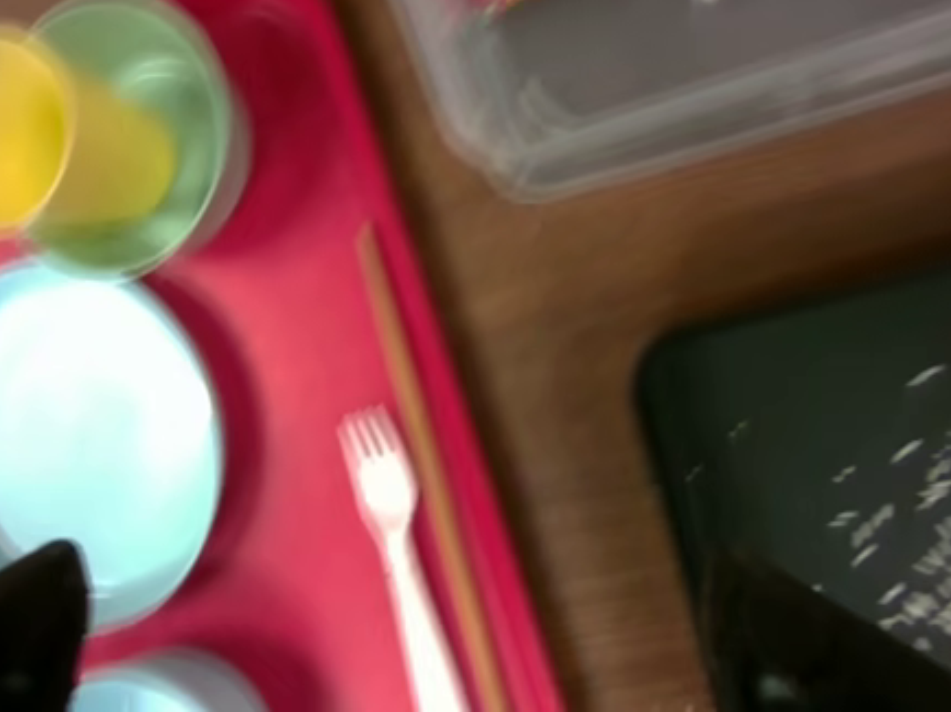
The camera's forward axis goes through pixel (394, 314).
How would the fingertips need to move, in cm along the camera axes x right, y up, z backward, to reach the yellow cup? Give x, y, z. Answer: (-15.7, 10.7, -21.7)
